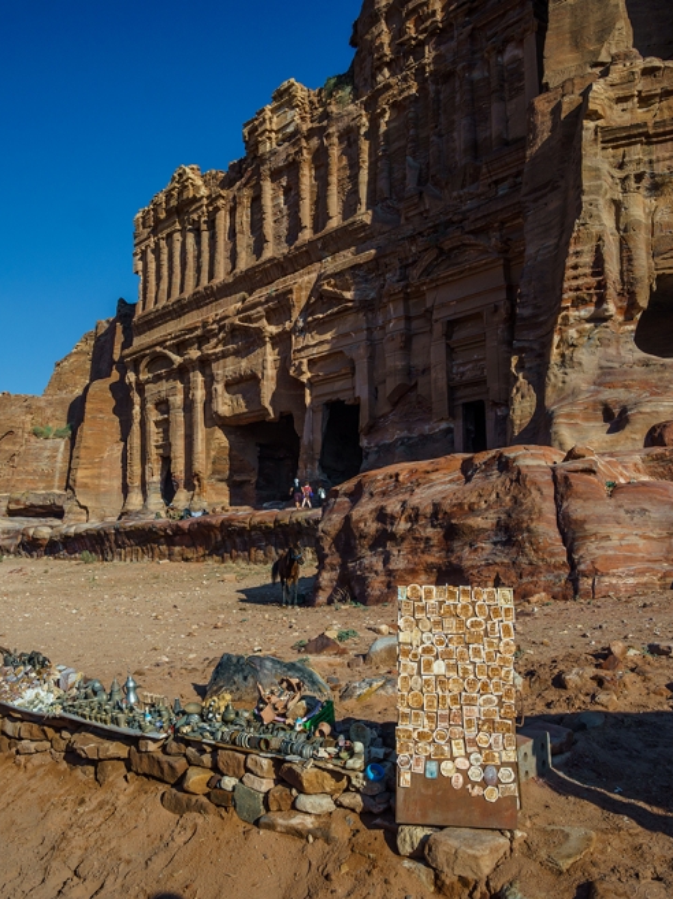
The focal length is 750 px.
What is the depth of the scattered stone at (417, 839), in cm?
449.6
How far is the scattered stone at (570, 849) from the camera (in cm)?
414.1
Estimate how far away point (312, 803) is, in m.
5.066
